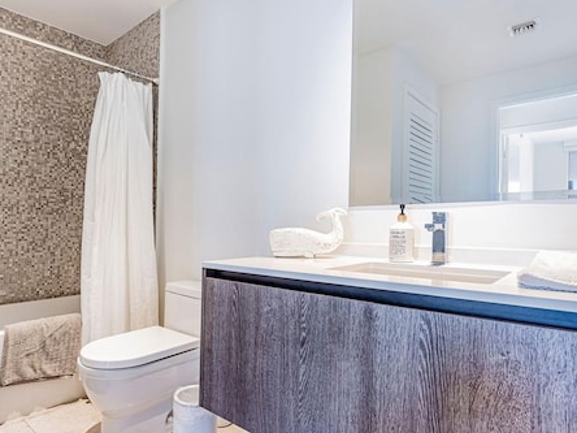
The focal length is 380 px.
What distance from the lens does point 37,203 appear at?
2.40 meters

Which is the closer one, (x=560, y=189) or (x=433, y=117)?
(x=560, y=189)

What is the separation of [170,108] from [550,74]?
1.88 meters

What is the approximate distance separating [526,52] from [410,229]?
0.63 metres

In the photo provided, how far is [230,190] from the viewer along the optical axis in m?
1.93

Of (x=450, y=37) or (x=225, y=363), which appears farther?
(x=450, y=37)

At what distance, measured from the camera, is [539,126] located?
1200 mm

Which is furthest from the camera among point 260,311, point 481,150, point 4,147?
point 4,147

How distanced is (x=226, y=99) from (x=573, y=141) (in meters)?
1.44

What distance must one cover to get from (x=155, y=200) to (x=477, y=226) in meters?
1.84

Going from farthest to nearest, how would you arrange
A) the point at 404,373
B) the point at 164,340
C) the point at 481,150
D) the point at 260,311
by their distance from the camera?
the point at 164,340 → the point at 481,150 → the point at 260,311 → the point at 404,373

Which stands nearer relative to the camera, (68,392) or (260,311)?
(260,311)

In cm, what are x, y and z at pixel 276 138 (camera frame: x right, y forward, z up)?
(-6, 177, 36)

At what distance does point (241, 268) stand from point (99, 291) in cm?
126

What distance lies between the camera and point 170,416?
1677mm

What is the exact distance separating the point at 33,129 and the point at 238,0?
1.59 meters

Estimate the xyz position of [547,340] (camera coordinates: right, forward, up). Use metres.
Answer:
(0.42, 0.67, -0.20)

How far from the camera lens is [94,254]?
1.98 m

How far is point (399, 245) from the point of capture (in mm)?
1317

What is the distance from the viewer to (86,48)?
2.68 m

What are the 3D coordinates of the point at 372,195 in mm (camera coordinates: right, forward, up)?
(312, 1491, 79)

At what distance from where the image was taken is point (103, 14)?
238cm

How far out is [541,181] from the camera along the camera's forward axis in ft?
3.90
